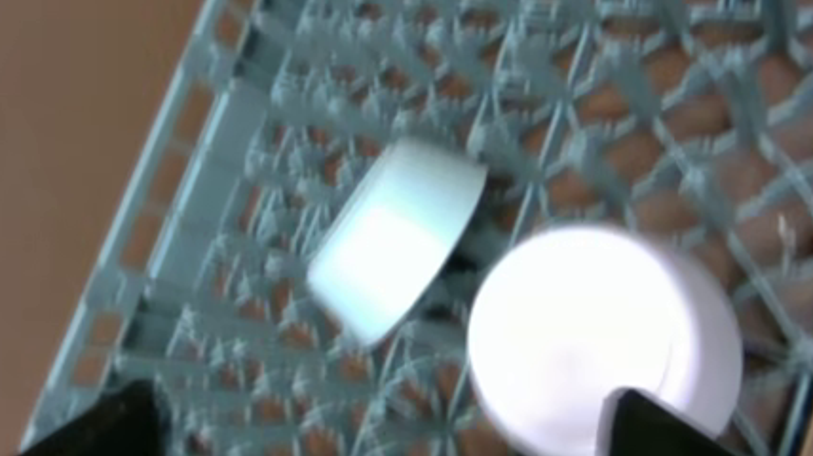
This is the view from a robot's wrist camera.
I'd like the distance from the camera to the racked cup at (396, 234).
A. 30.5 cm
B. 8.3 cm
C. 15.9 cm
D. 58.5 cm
A
